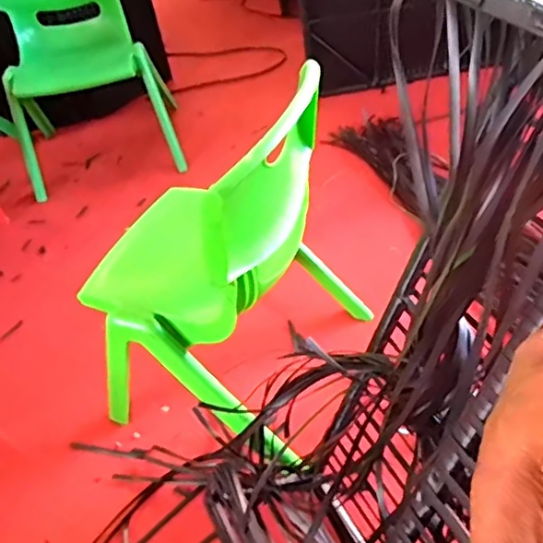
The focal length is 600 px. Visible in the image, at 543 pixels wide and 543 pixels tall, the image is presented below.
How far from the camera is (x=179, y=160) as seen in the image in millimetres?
1554

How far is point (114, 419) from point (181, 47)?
5.076 ft

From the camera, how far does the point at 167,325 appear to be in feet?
2.726

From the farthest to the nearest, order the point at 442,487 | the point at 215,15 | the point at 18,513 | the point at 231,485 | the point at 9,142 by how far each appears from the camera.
the point at 215,15, the point at 9,142, the point at 18,513, the point at 231,485, the point at 442,487

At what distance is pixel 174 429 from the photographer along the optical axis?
997mm

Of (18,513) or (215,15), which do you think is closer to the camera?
(18,513)

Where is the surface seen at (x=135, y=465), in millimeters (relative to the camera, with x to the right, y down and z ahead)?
(-209, 301, 950)

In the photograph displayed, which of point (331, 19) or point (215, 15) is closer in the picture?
point (331, 19)

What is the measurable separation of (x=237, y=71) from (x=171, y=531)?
1.564 meters

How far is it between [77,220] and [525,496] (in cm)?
131.5

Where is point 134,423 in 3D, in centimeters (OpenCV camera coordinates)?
(-22.7, 25.4, 102.3)

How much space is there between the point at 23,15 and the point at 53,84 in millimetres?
265

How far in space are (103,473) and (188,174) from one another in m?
0.830

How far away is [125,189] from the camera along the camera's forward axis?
1510 mm

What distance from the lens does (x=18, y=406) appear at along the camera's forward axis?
3.568ft

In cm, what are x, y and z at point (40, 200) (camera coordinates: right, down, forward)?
(-55.6, -17.1, 152.3)

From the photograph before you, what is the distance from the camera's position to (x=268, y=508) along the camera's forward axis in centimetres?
82.4

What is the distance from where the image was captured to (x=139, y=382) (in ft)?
3.555

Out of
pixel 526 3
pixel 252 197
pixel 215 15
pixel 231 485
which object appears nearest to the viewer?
pixel 526 3

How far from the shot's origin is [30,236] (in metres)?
1.439

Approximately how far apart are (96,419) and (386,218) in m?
0.691

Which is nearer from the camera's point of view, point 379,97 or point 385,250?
point 385,250

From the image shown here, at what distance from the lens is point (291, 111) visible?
26.55 inches
